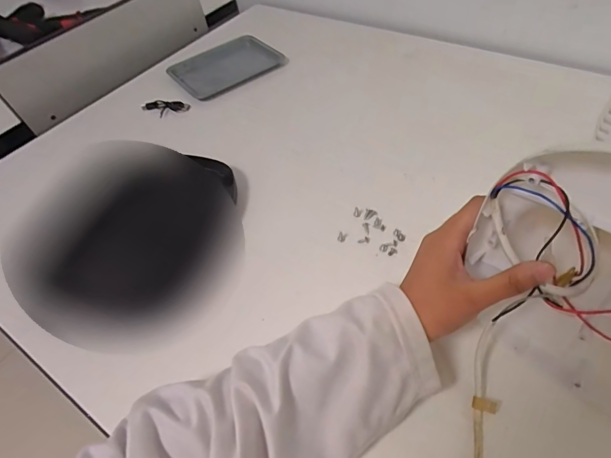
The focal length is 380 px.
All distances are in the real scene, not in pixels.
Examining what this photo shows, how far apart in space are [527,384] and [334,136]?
34.6cm

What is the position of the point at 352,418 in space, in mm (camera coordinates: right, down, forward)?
(33, 129, 255)

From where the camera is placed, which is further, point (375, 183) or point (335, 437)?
point (375, 183)

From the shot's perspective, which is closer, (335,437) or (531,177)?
(531,177)

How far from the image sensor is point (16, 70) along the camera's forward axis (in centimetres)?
56.2

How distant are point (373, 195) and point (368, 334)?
0.674 ft

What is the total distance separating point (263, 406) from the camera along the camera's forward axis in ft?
0.78

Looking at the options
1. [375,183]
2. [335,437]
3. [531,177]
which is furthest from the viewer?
[375,183]

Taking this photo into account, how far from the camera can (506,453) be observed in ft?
0.85

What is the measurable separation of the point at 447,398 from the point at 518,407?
0.05 meters

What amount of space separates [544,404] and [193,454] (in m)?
0.25

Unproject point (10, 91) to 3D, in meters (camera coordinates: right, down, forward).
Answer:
(-0.416, -0.196, 0.570)

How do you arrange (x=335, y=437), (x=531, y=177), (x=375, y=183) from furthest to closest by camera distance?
(x=375, y=183) > (x=335, y=437) > (x=531, y=177)

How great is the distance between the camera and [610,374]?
0.870 feet

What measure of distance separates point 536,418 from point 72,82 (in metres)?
0.72

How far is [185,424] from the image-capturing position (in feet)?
0.79

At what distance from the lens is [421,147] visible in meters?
0.47

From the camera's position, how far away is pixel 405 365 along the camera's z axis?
260 millimetres

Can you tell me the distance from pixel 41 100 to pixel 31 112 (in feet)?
0.09

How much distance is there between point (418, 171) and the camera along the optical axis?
1.461 ft

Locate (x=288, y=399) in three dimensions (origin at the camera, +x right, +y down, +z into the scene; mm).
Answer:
(-10, 111, 246)

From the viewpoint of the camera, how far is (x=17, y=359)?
48.12 inches

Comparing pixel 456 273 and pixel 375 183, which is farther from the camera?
pixel 375 183
